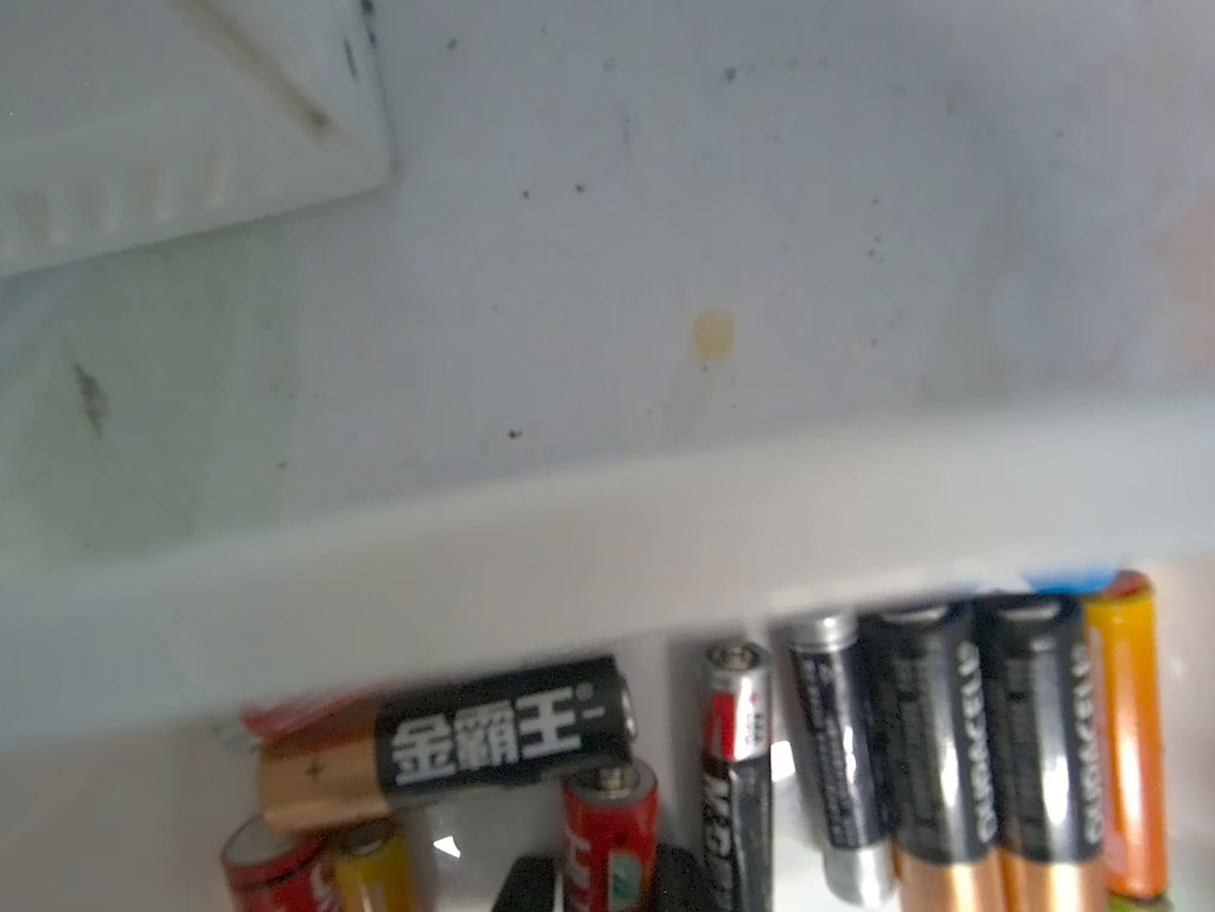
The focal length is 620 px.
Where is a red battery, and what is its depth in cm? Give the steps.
Location: (607, 798)
Endpoints: (562, 890), (650, 891)
Apparent size = √((650 - 562)² + (891 - 890)²) = 88 px
True size ≈ 1.1 cm
Distance = focal length · true size / apparent size = 620 · 1.1 / 88 = 7.8 cm
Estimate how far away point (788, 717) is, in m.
0.087
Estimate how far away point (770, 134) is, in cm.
7.6
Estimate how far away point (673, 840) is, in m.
0.091
